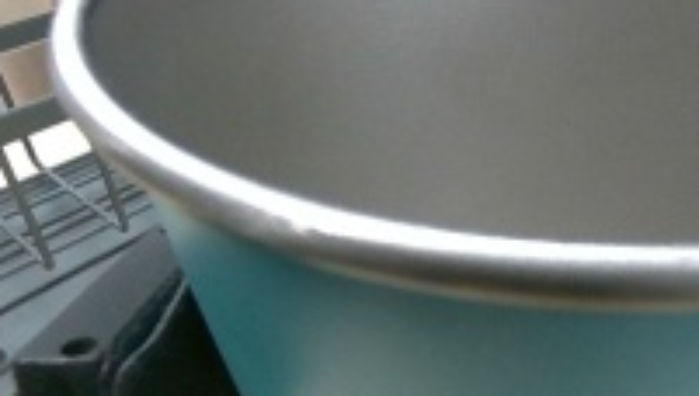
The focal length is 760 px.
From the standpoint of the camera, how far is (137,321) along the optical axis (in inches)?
2.96

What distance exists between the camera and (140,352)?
0.241 ft

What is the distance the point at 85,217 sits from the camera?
1.064 ft

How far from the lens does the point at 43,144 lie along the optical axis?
0.467 metres

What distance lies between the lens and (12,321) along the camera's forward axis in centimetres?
29.0

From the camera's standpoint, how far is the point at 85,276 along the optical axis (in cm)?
30.5

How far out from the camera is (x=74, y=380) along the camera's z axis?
68mm

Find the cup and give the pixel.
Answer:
(606, 349)

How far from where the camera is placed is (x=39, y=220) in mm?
327
